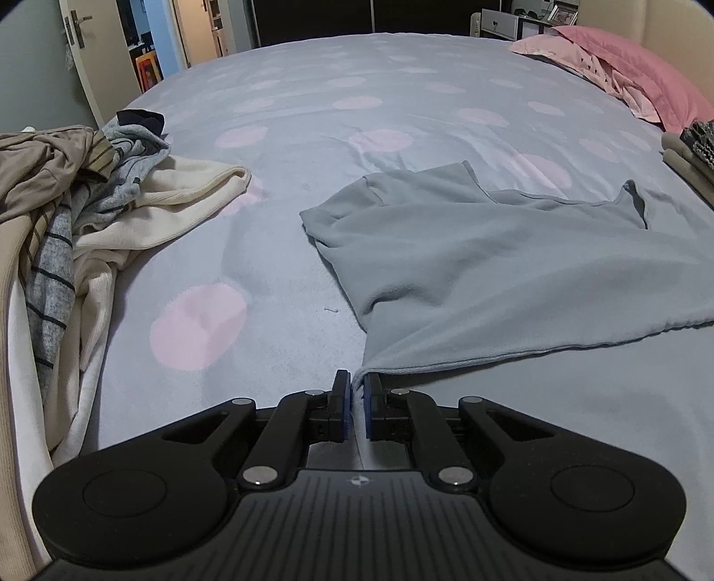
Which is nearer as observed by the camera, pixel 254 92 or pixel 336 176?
pixel 336 176

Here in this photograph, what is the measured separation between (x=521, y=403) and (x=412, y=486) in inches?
4.84

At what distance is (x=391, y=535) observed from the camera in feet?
0.145

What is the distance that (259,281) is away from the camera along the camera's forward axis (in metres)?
0.217

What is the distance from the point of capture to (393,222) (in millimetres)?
224

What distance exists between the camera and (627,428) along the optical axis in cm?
13.4

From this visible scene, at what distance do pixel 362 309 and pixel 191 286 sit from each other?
0.417ft

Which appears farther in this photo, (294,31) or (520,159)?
(294,31)

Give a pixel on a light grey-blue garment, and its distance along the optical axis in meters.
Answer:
[491,264], 0.204 meters

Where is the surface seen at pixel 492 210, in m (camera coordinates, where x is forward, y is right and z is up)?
(0.229, 0.098, 0.064)

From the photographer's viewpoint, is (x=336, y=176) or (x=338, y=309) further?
(x=336, y=176)

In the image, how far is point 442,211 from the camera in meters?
0.227

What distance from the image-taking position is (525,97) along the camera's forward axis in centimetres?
47.8

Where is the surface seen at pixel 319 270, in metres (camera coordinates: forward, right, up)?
(0.221, -0.028, 0.018)

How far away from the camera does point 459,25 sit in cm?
165.0

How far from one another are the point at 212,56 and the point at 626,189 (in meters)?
4.002

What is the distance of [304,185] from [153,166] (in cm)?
15.2

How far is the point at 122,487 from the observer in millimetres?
45
